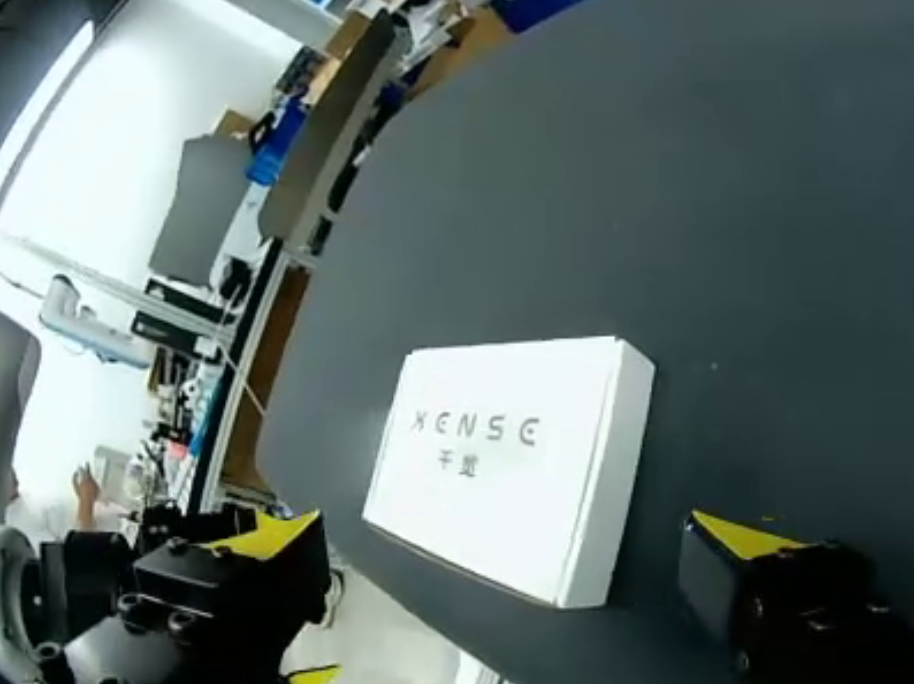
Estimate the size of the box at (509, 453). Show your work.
Real span ≈ 13.5 cm
Endpoints: (479, 576), (538, 342)
Apparent span = sqrt((538 - 479)^2 + (576 - 342)^2) = 241 px
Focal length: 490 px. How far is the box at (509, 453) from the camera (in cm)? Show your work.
Distance from the camera = focal length * real span / apparent span = 490 * 13.5 / 241 = 27.4 cm
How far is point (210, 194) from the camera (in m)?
2.56
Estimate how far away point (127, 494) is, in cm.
236.3
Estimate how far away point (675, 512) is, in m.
0.23
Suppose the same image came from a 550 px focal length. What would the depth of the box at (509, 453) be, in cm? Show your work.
Distance from the camera = focal length * real span / apparent span = 550 * 13.5 / 241 = 30.8 cm
